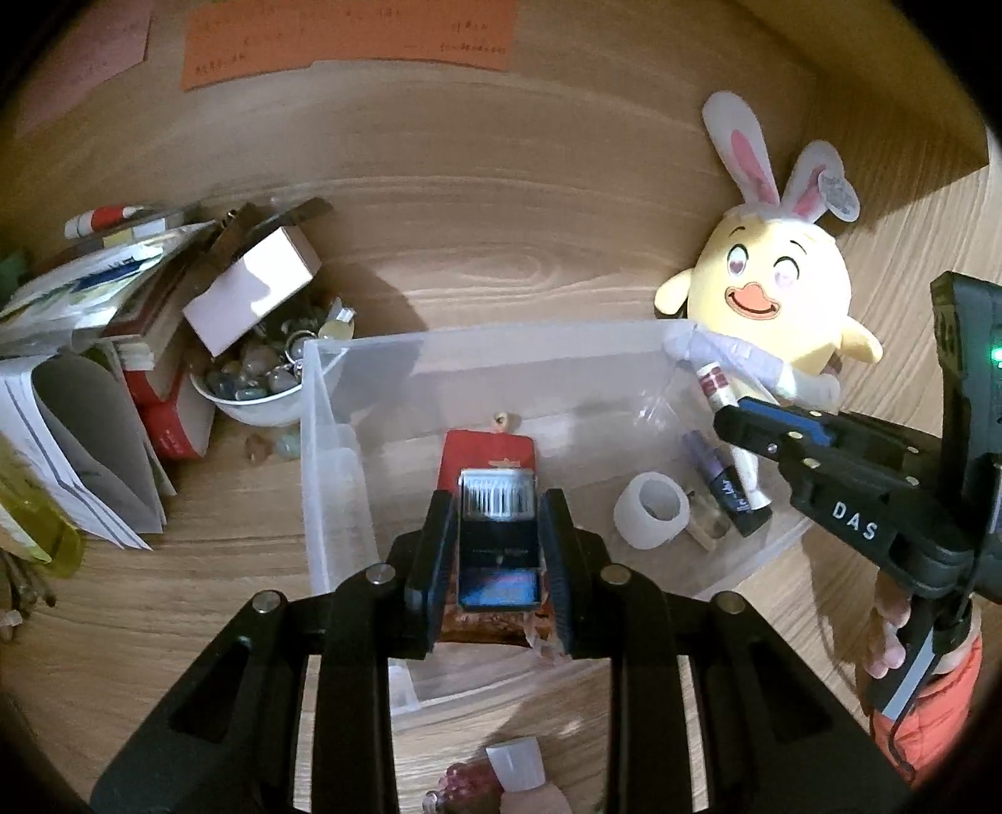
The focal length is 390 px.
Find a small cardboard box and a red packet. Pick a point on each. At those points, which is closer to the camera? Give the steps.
Small cardboard box: pixel (250, 288), depth ≈ 15.9 cm
Red packet: pixel (488, 454), depth ≈ 22.3 cm
Comparison: 15.9 < 22.3
Answer: small cardboard box
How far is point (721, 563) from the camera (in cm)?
19.5
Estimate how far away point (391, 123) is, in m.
0.18
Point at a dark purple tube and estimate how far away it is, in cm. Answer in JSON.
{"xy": [723, 482], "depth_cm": 21.6}
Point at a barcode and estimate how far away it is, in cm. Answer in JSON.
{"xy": [498, 538], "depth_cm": 11.5}
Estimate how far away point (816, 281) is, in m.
0.21
